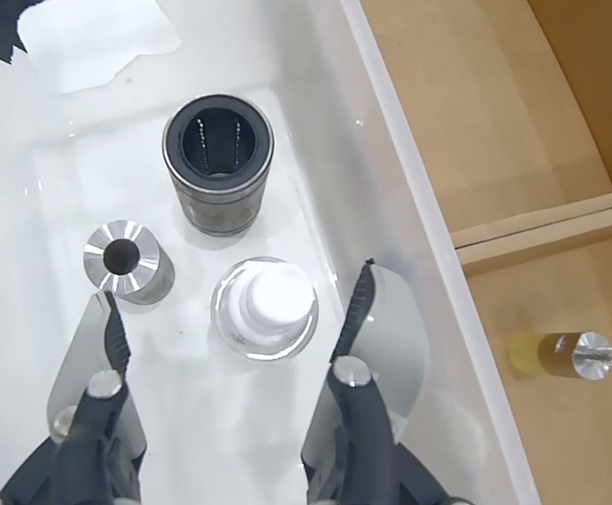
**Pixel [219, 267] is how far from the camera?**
221mm

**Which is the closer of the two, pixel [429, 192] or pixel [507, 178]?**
Pixel [429, 192]

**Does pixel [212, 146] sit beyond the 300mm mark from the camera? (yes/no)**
No

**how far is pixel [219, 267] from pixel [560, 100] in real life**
272mm

